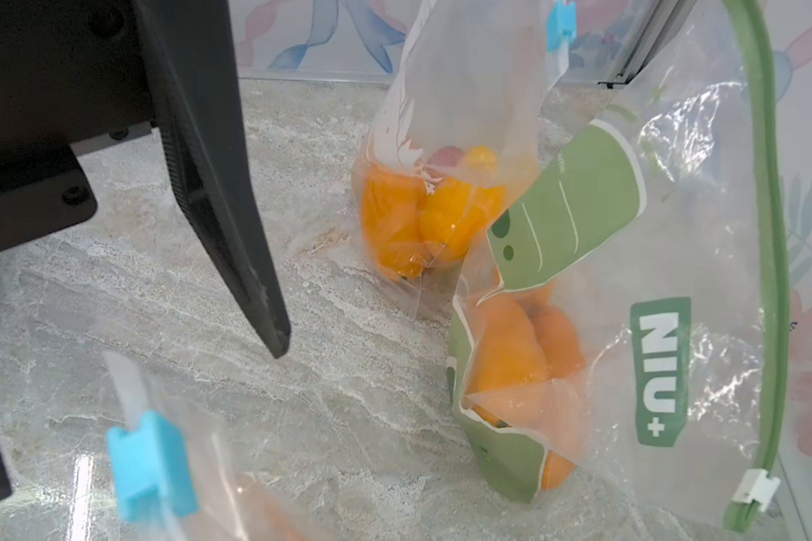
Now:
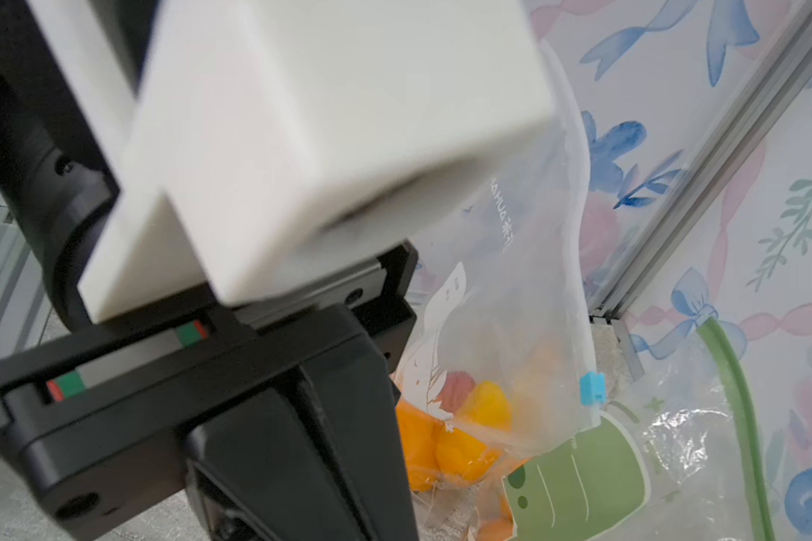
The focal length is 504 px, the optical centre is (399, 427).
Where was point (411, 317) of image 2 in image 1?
moved
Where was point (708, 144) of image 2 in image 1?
out of view
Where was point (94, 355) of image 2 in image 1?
moved
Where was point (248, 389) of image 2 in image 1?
moved
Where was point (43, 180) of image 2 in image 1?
moved
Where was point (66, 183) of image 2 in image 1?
moved
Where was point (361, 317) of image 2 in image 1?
moved
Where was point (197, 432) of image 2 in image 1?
moved
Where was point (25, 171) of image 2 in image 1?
moved
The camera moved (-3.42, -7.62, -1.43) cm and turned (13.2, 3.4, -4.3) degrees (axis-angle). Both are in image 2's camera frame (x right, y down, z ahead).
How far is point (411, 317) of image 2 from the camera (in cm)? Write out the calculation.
Same point in image 1: it moved, so can't triangulate
Estimated depth ≈ 14.5 cm
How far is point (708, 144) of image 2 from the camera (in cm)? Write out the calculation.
Same point in image 1: out of view, so can't triangulate
Estimated depth ≈ 57.9 cm
